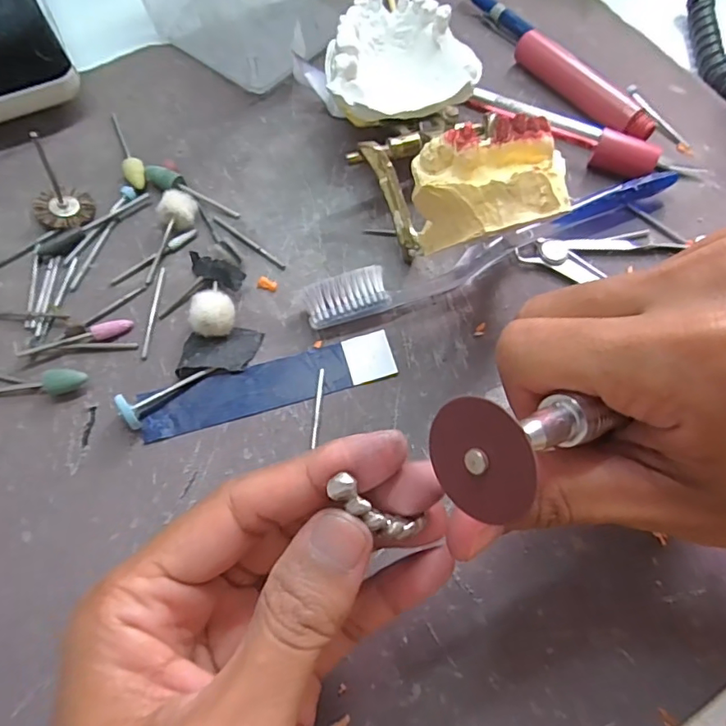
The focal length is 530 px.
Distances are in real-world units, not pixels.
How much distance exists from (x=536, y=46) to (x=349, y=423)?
0.234 metres

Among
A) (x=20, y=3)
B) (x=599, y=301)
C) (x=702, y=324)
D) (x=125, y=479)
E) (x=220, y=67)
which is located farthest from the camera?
(x=220, y=67)

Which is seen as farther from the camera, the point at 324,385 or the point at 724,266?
the point at 324,385

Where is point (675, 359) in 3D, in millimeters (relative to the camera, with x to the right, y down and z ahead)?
(65, -1, 108)

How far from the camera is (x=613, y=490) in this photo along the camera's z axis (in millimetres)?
130

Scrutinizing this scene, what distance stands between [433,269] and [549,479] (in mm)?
138

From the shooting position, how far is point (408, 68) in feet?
0.836

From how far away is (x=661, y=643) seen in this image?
18.0 centimetres

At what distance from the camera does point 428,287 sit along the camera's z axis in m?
0.240

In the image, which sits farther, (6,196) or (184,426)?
(6,196)

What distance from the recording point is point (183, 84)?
0.948 ft

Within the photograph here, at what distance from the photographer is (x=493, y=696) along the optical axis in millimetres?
173

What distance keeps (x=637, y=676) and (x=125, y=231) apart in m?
0.274

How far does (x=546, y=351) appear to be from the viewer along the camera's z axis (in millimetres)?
126

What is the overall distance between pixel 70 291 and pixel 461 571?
20.1 cm

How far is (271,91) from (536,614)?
0.922 ft

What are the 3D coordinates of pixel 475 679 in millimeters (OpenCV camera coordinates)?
(38, 107, 175)

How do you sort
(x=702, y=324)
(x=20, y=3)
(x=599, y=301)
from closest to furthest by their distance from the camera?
(x=702, y=324), (x=599, y=301), (x=20, y=3)

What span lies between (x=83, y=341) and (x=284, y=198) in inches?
4.39

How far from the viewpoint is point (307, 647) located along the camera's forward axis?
11.8 centimetres

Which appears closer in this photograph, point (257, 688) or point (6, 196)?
point (257, 688)

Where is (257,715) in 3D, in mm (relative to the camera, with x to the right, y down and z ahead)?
(-22, 72, 108)

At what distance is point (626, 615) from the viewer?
0.184m
